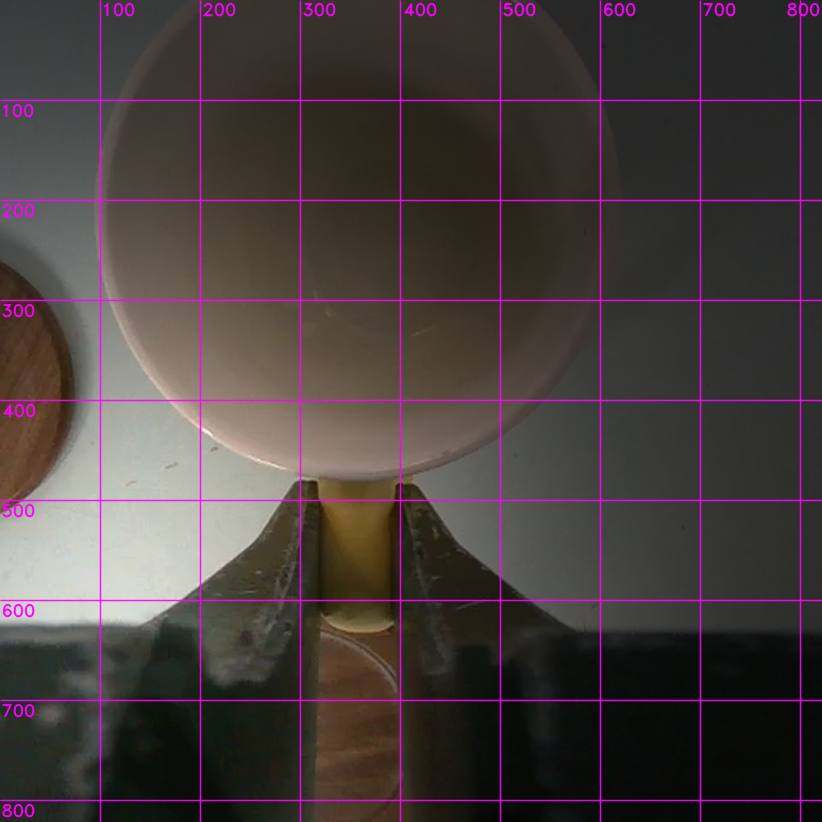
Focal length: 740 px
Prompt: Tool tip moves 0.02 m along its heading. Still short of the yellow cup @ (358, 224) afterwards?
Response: Yes

